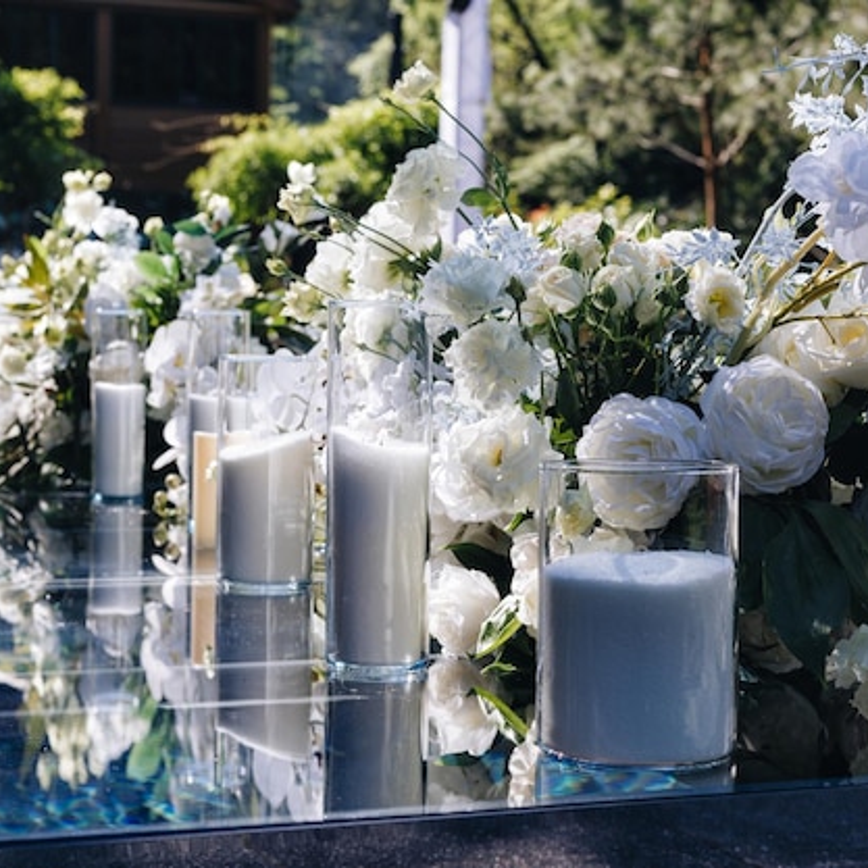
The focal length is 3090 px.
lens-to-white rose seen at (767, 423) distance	2.3 m.
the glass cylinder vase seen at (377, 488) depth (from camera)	2.4 m.
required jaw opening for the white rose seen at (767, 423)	0.1 m.
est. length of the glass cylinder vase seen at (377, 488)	0.3 m.
